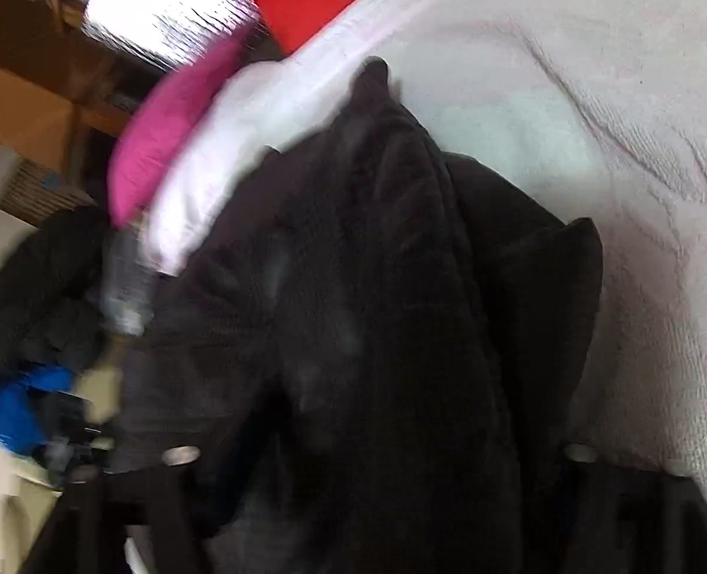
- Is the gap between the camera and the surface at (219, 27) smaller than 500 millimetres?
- No.
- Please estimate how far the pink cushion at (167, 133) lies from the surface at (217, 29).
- 482 millimetres.
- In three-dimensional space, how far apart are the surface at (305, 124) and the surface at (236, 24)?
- 722 millimetres.
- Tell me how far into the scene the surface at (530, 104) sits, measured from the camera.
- 136 millimetres.
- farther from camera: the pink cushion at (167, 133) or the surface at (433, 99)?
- The pink cushion at (167, 133).
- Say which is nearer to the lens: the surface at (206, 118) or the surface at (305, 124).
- The surface at (305, 124).
